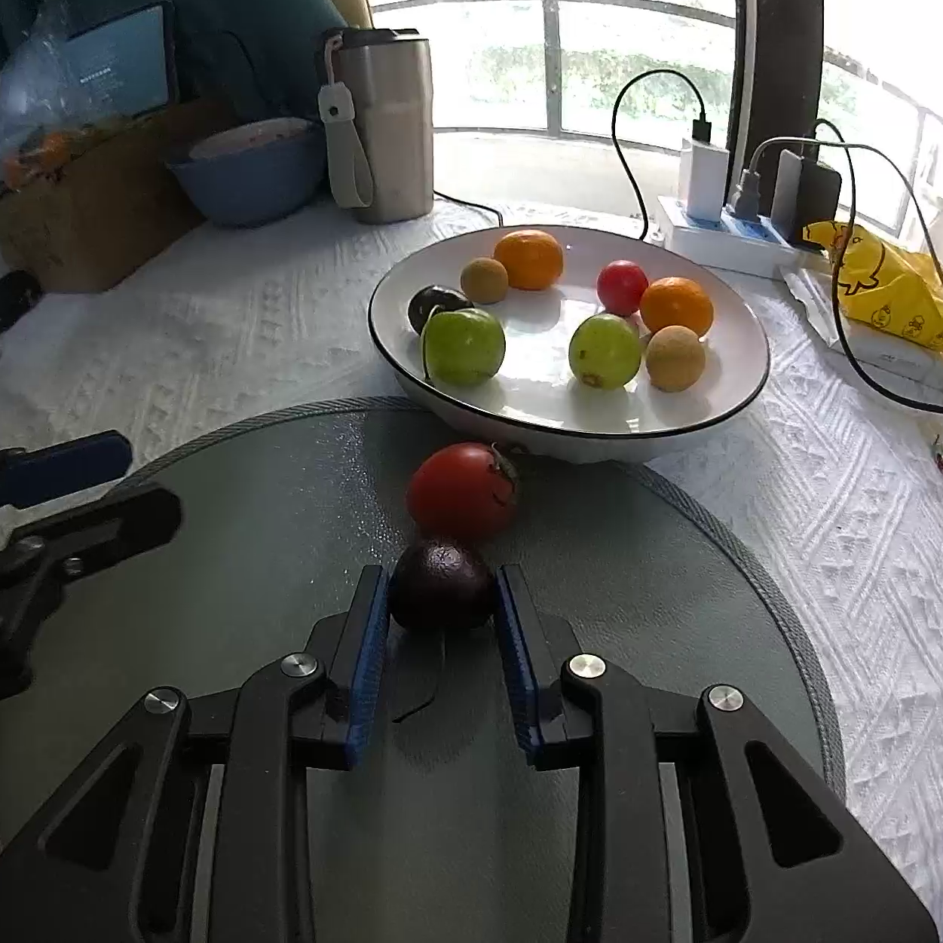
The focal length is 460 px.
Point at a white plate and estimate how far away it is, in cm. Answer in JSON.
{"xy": [536, 407], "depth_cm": 17.5}
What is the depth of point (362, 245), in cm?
31.1
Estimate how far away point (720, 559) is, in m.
0.131
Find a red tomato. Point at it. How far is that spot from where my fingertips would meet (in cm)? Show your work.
Where the fingertips would meet: pixel (443, 584), depth ≈ 12.9 cm
Red tomato: pixel (460, 495), depth ≈ 12.7 cm
Forward = object depth - fingertip depth = 12.7 - 12.9 = -0.2 cm
Right of the fingertips ≈ 0.5 cm
Down from the fingertips ≈ -2.6 cm
Straight-line distance = √(forward² + right² + down²) = √((-0.2)² + 0.5² + (-2.6)²) = 2.7 cm
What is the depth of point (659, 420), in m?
0.164
